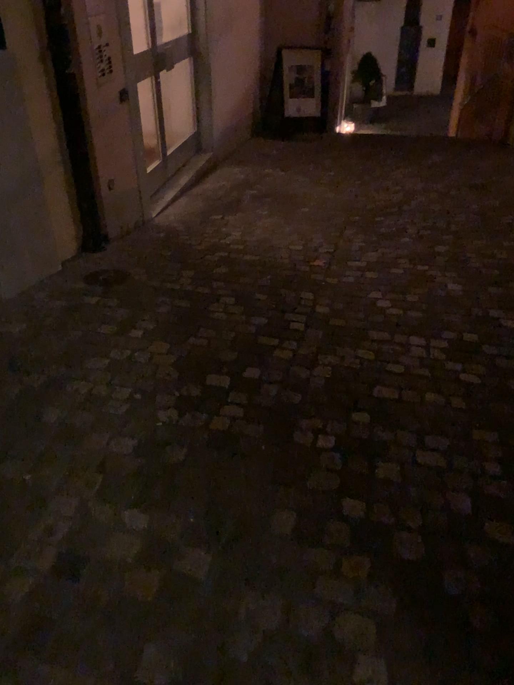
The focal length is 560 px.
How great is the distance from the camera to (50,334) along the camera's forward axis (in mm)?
2557

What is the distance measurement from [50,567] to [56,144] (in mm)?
2484

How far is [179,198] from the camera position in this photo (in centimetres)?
499

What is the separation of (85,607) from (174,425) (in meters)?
0.74

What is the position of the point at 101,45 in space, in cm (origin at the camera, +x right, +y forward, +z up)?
(-92, 336, 173)

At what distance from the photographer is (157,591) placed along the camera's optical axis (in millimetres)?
1390

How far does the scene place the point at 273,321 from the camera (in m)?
2.82

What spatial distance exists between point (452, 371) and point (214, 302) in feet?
4.11

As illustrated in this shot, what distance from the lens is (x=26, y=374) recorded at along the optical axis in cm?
222

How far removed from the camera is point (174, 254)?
3662mm

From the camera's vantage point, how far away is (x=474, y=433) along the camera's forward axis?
2037 mm

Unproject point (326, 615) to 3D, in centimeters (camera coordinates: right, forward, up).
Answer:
(17, 135, -67)

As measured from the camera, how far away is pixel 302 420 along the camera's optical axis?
2.07m

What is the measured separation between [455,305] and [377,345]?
0.71m

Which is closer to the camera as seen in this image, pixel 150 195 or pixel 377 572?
pixel 377 572

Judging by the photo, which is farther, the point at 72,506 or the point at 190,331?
the point at 190,331

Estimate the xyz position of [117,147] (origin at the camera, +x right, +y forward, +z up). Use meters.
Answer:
(-0.91, 3.70, 1.23)

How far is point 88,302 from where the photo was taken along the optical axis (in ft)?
9.54

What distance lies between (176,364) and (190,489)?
77 centimetres

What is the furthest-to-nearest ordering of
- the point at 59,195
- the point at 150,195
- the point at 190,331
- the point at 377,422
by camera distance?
the point at 150,195, the point at 59,195, the point at 190,331, the point at 377,422

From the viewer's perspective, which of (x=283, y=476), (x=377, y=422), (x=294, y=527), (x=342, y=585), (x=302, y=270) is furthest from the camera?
(x=302, y=270)

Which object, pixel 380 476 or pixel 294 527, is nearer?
pixel 294 527

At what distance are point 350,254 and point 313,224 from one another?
27.7 inches
